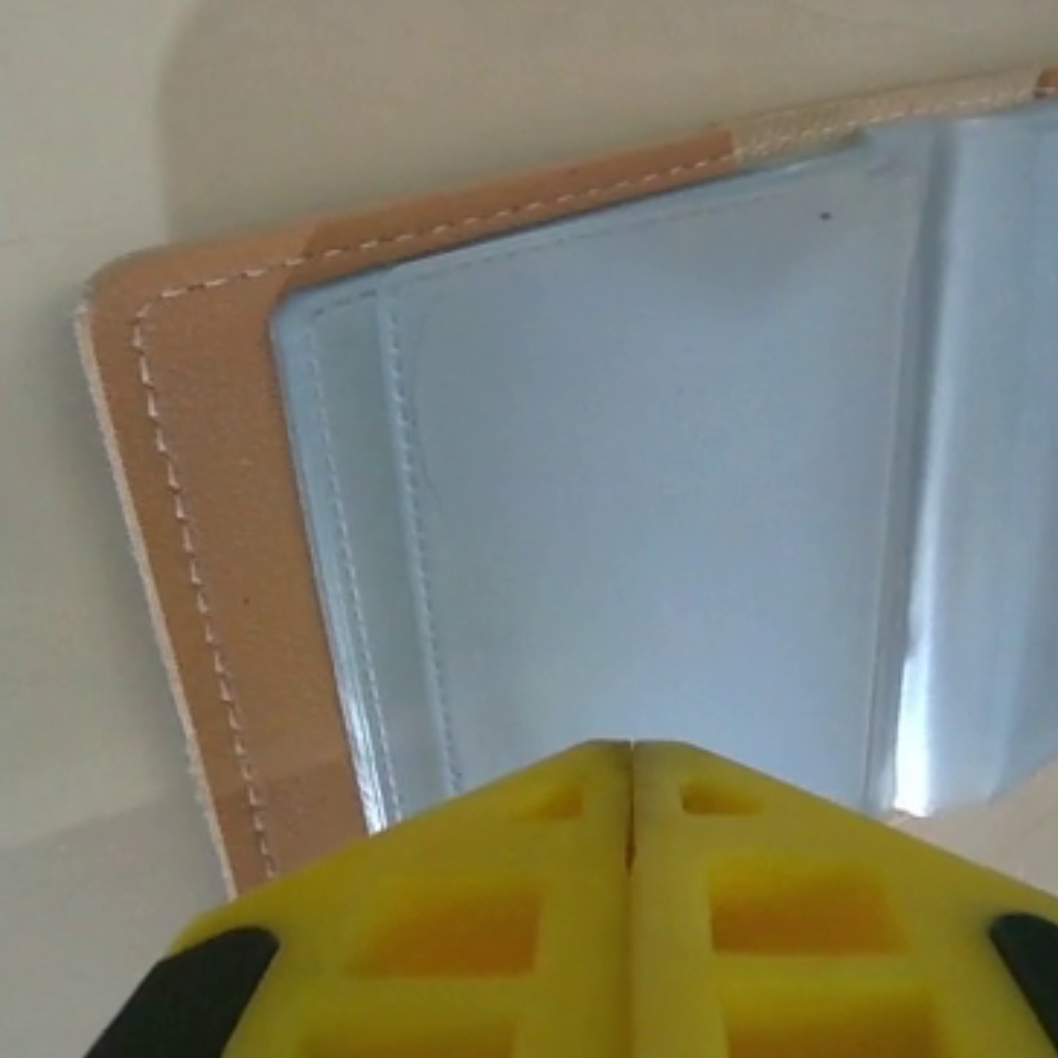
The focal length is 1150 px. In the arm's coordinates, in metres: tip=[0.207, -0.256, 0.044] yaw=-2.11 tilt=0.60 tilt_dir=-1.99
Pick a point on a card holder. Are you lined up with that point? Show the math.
Card holder: pixel (809, 437)
Going straight down, the gripper lands at: (516, 680)
Gap right in the image ≈ 0.035 m
Gap up in the image ≈ 0.016 m
Image right, in the arm's axes = (cos(yaw), sin(yaw)) = (cos(-2.11), sin(-2.11)) = (-0.513, -0.858)
Image up, in the arm's axes = (-sin(yaw), cos(yaw)) = (0.858, -0.513)
Move = gap right · image right + gap up · image up = 0.035 · (-0.513, -0.858) + 0.016 · (0.858, -0.513) = (-0.004, -0.038) m
Target = tip + move = (0.207, -0.256) + (-0.004, -0.038) = (0.203, -0.294) m
Distance to move = √((-0.004)² + (-0.038)²) = 0.038 m
Lined up (within 0.02 m)? 0.038 ≥ 0.02, so no
